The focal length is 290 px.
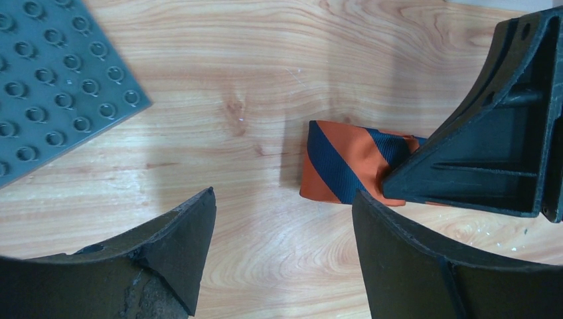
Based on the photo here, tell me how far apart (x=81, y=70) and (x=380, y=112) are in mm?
219

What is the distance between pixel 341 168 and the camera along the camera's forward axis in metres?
0.190

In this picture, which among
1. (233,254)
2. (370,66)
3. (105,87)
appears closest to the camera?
(105,87)

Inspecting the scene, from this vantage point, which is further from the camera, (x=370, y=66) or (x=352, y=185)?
(x=370, y=66)

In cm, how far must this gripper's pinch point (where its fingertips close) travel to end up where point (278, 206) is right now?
7.5

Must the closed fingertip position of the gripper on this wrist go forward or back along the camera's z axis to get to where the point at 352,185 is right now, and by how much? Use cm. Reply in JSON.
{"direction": "forward", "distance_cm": 4.1}

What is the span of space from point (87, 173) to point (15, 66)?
6.9cm

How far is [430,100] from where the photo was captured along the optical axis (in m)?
0.265

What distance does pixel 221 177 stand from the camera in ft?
0.680

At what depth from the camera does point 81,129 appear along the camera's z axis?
0.169m

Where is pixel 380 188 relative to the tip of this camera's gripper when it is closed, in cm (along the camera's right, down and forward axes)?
(6.5, 0.0, 4.5)

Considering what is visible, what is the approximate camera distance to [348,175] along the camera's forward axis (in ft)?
0.622

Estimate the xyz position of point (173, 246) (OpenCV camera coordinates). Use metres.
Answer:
(-0.036, 0.027, 0.092)

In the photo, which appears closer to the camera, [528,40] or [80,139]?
[528,40]

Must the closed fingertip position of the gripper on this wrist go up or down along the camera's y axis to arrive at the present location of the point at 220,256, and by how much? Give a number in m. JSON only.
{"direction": "down", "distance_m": 0.052}

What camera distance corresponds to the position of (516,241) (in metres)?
0.315

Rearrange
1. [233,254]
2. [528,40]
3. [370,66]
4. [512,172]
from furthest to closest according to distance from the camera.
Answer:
[370,66], [233,254], [512,172], [528,40]

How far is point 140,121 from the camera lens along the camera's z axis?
7.40 inches

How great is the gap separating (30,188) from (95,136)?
0.155 feet

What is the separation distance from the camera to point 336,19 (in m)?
0.230

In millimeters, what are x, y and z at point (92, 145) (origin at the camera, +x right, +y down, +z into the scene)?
(-123, -10, 180)

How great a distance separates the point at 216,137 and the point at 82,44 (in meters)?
0.095

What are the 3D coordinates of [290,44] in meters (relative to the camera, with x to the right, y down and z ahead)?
(0.003, -0.090, 0.219)

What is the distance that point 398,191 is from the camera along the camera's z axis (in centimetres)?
18.6

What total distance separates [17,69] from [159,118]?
0.249ft

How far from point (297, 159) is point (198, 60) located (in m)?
0.101
